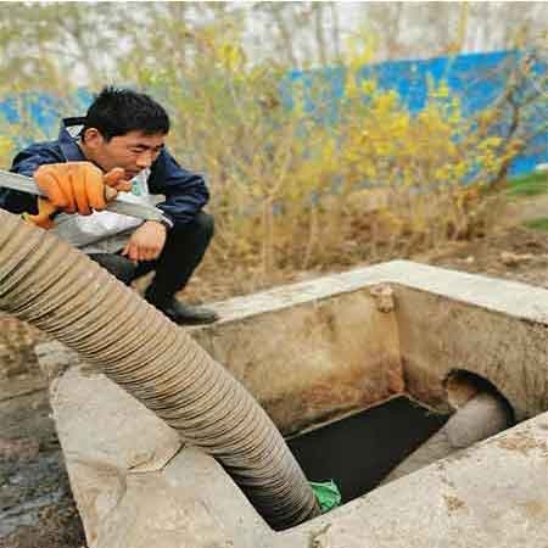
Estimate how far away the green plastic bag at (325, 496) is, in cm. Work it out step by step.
Edges: (311, 481), (324, 513)
Real size ~ 12.8 cm
Size in pixels = sqrt((324 - 311)**2 + (513 - 481)**2) = 35 px
Focal length ~ 580 px
Distance = focal length * real size / size in pixels = 580 * 12.8 / 35 = 212.1 cm
